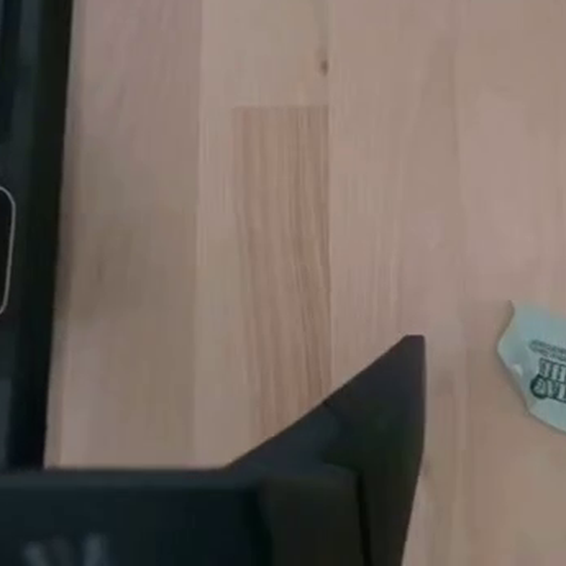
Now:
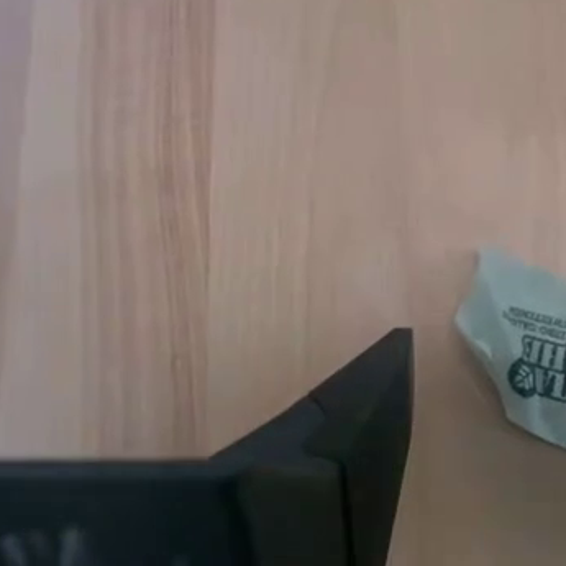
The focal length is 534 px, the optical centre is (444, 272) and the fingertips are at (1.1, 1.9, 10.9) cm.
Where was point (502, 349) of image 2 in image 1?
[527, 368]
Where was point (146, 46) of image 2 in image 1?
[280, 146]
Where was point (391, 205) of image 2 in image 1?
[454, 269]
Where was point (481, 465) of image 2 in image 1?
[512, 442]
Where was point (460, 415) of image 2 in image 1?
[499, 410]
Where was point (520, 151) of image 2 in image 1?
[541, 232]
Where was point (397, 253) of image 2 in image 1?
[458, 303]
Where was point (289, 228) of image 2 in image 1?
[385, 282]
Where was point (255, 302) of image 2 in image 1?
[362, 331]
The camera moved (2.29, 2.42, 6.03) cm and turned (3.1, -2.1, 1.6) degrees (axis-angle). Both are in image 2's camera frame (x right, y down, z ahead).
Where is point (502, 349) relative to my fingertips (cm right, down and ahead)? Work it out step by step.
Match in image 1: (527, 368)
Lens distortion: small
With the camera's turn undone = (527, 368) rotated by (-3.1, 2.1, -1.6) degrees = (551, 396)
Shift in x = 551 − 502 = 49 px
Pixels from centre = 551 − 444 = 107 px
Depth = (focal length × move right − pixels from centre × move ahead) / shift = (534 × 2.29 − 107 × 6.03) / 49 = (1222.86 − 645.21) / 49 = 577.65 / 49 = 11.8 cm
Right of the camera = (x − centre x) × depth / focal length = (502 − 444) × 11.8 / 534 = 1.3 cm
Down from the camera = (y − centre y) × depth / focal length = (349 − 272) × 11.8 / 534 = 1.7 cm
From the fingertips = (right, down, depth) − fingertips = (1.3, 1.7, 11.8) − (1.1, 1.9, 10.9) = (0.2, -0.2, 0.9) cm
Would the fingertips close on that exact spot? maybe
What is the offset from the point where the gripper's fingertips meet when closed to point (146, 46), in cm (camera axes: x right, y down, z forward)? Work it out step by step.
Match in image 1: (280, 146)
Lens distortion: small
With the camera's turn undone = (280, 146) rotated by (-3.1, 2.1, -1.6) degrees = (300, 182)
Shift in x = 300 − 146 = 154 px
Pixels from centre = 300 − 444 = -144 px
Depth = (focal length × move right − pixels from centre × move ahead) / shift = (534 × 2.29 − (-144) × 6.03) / 154 = (1222.86 − (-868.32)) / 154 = 2091.18 / 154 = 13.6 cm
Right of the camera = (x − centre x) × depth / focal length = (146 − 444) × 13.6 / 534 = -7.6 cm
Down from the camera = (y − centre y) × depth / focal length = (46 − 272) × 13.6 / 534 = -5.8 cm
From the fingertips = (right, down, depth) − fingertips = (-7.6, -5.8, 13.6) − (1.1, 1.9, 10.9) = (-8.7, -7.7, 2.7) cm
Would the fingertips close on that exact spot? no
